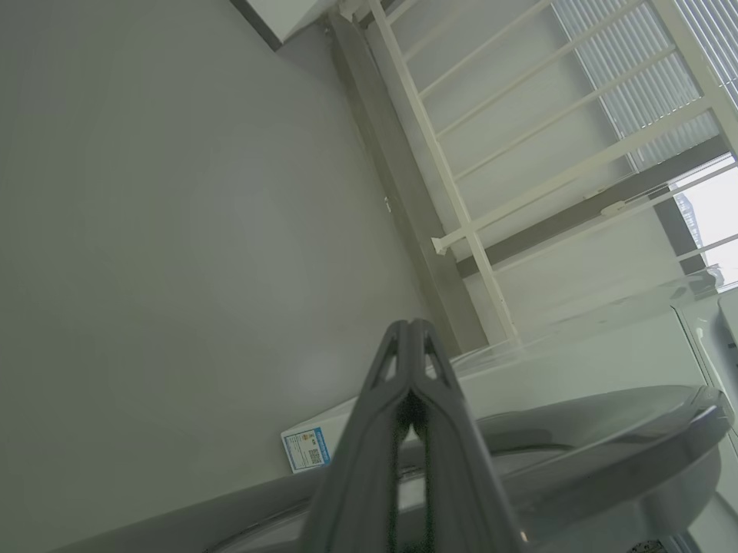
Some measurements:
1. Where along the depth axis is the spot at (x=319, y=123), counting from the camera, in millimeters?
Approximately 1284 mm.
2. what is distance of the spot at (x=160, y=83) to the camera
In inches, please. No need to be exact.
Depth: 33 in.
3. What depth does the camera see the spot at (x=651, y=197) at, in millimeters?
The spot at (x=651, y=197) sits about 986 mm away.
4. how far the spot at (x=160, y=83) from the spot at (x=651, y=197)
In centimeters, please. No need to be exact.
That's roughly 130 cm.
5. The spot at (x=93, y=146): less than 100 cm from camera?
yes
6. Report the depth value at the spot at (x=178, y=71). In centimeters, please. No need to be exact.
89 cm.
